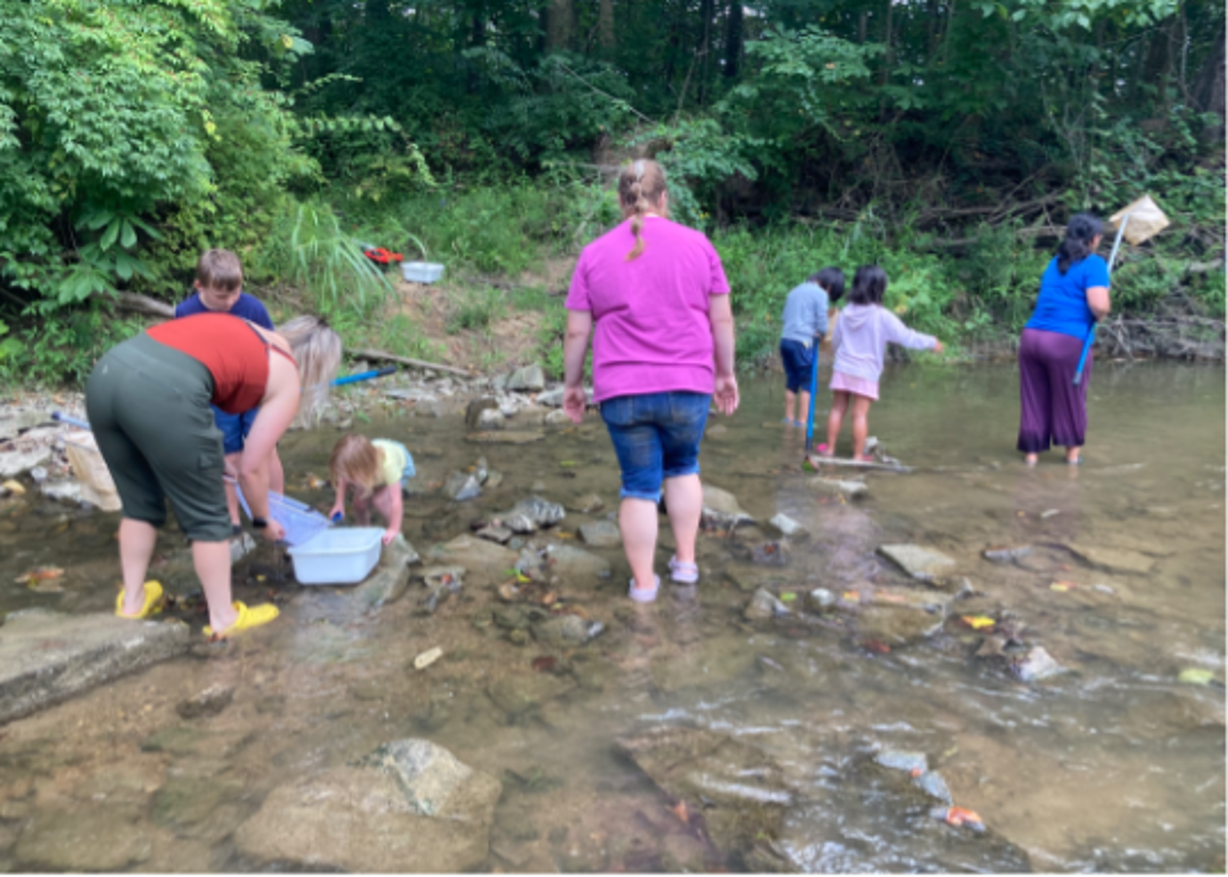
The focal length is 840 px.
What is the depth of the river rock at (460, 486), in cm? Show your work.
Endpoints: (443, 487), (481, 487)
Physical size ≈ 24.9 cm
Apparent size = 481 - 443 = 38 px
Depth = focal length × physical size / apparent size = 840 × 24.9 / 38 = 550.4 cm
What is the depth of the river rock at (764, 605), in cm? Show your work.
Endpoints: (743, 611), (789, 611)
Physical size ≈ 20.1 cm
Apparent size = 789 - 743 = 46 px
Depth = focal length × physical size / apparent size = 840 × 20.1 / 46 = 367.0 cm
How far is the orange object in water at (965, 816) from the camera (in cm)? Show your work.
Endpoints: (944, 817), (985, 825)
Physical size ≈ 11.1 cm
Apparent size = √((985 - 944)² + (825 - 817)²) = 42 px
Depth = focal length × physical size / apparent size = 840 × 11.1 / 42 = 222.0 cm
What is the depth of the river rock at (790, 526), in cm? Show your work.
Endpoints: (773, 515), (805, 536)
Physical size ≈ 20.9 cm
Apparent size = √((805 - 773)² + (536 - 515)²) = 38 px
Depth = focal length × physical size / apparent size = 840 × 20.9 / 38 = 462.0 cm
